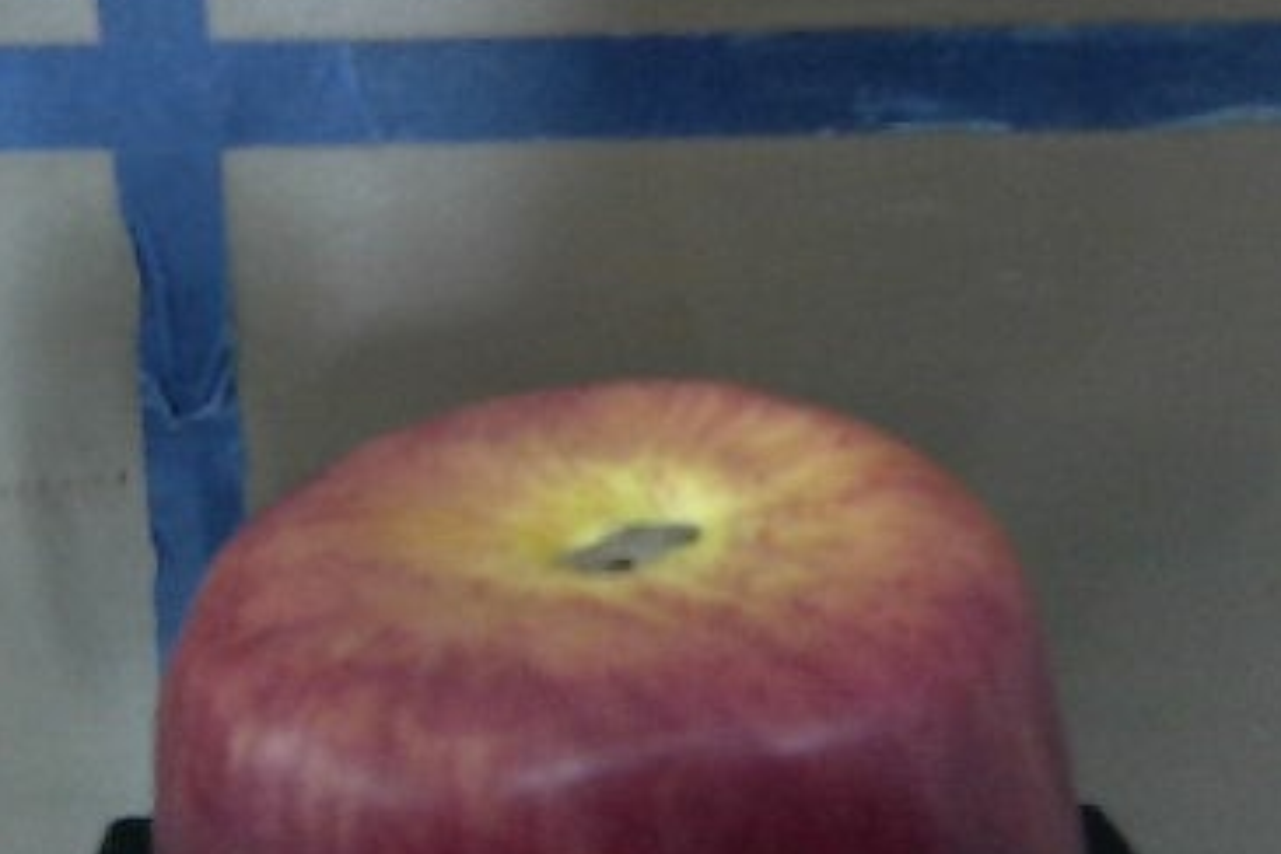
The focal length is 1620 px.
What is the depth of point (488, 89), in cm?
14.7
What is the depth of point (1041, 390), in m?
0.157
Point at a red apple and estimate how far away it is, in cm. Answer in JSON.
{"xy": [614, 771], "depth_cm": 11.8}
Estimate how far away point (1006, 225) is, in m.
0.152
